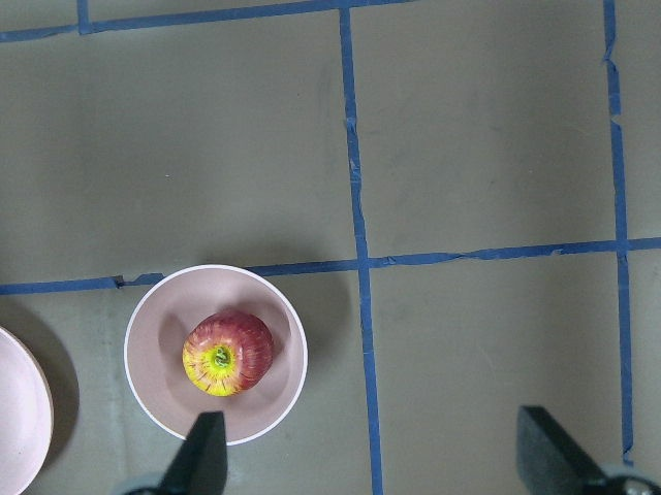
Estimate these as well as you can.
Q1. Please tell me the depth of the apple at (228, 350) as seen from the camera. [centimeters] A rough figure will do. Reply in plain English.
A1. The camera sees the apple at (228, 350) at a depth of 39 centimeters.

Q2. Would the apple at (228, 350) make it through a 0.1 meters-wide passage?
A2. yes

